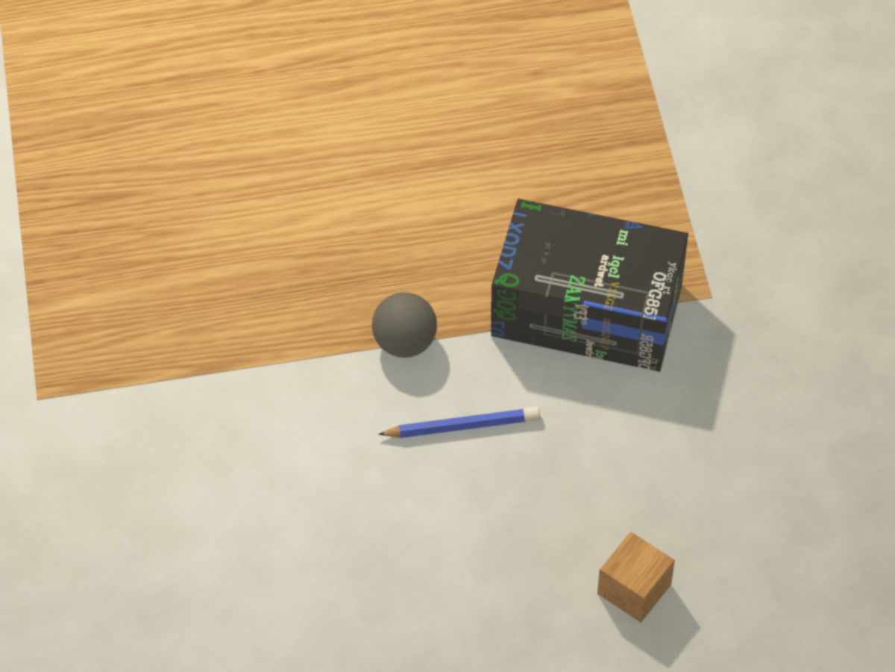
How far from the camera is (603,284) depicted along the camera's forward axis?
156.5 centimetres

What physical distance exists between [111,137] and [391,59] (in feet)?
0.679

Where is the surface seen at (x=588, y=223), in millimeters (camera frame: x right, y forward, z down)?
(92, 1591, -73)

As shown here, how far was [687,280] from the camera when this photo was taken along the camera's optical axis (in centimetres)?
164.0

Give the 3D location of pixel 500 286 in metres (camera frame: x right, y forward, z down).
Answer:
(0.034, 1.565, -0.032)

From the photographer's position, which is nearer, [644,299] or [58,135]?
[644,299]

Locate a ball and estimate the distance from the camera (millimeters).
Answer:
[404, 325], 1575 millimeters

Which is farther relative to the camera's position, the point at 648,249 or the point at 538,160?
the point at 538,160

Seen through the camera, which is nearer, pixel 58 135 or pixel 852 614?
pixel 852 614

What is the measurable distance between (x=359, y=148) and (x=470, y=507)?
0.295 metres

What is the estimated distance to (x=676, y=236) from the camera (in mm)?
1585

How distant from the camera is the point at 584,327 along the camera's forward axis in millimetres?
1578

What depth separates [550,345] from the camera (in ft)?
5.270

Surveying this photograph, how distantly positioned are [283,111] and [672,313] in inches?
12.77

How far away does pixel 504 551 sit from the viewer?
1529 mm

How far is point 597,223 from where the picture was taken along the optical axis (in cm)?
159.1

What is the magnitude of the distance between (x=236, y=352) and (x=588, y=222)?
9.70 inches

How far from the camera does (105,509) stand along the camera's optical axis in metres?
1.548

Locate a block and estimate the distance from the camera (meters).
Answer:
(635, 576), 1.482 meters
